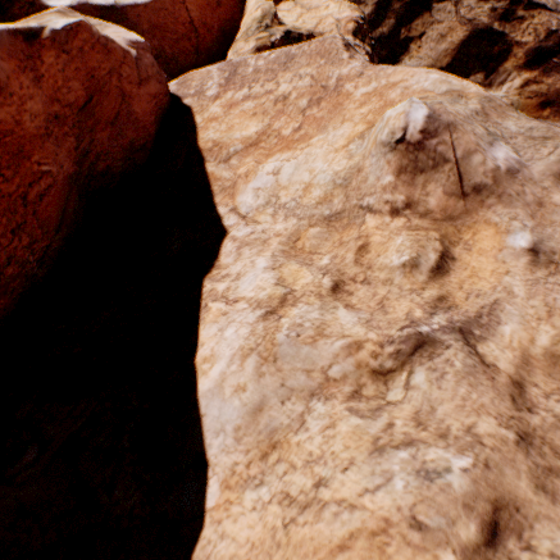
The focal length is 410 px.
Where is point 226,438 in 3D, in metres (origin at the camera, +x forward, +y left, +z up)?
(9.52, 1.22, -3.73)

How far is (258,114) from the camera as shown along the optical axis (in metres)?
19.2

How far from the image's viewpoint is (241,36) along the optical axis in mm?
29125

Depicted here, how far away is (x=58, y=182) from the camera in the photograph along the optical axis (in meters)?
13.9

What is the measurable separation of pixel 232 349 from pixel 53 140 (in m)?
8.48

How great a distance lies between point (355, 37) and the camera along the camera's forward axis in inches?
1175

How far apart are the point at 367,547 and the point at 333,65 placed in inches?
734

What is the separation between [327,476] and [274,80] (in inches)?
707

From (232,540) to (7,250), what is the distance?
32.3ft

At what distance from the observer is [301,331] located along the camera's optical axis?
10.7 m

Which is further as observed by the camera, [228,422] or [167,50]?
[167,50]

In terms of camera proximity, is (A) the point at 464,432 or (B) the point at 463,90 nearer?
(A) the point at 464,432

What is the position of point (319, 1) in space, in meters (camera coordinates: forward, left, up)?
(32.04, -3.17, 20.97)

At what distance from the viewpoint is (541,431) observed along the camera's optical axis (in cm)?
810

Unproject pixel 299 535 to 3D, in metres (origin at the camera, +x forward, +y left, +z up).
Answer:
(7.11, -0.36, -4.58)

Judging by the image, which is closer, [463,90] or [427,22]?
[463,90]

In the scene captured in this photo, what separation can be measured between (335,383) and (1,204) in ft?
33.0

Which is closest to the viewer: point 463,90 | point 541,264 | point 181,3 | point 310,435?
point 310,435

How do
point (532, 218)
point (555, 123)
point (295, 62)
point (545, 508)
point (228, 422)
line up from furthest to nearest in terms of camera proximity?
point (555, 123), point (295, 62), point (532, 218), point (228, 422), point (545, 508)

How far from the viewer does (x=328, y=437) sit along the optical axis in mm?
8549

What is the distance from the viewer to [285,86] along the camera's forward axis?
1939cm

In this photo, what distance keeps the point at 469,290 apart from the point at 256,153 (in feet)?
35.5

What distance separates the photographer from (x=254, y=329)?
437 inches
